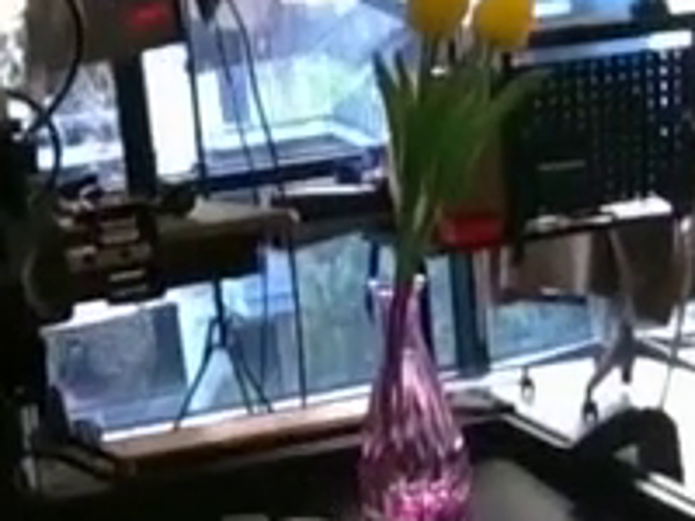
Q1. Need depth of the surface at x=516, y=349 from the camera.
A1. 3.83 metres

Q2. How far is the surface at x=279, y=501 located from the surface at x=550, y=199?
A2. 1.82 metres

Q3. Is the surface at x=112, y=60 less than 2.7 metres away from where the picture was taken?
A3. Yes

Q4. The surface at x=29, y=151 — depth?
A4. 0.60 metres

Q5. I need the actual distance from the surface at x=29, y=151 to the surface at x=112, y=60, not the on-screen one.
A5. 0.69 metres

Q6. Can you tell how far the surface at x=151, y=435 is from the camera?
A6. 0.89 metres

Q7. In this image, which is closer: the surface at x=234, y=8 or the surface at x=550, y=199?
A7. The surface at x=550, y=199

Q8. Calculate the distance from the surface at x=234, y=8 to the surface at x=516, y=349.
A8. 1.46 metres

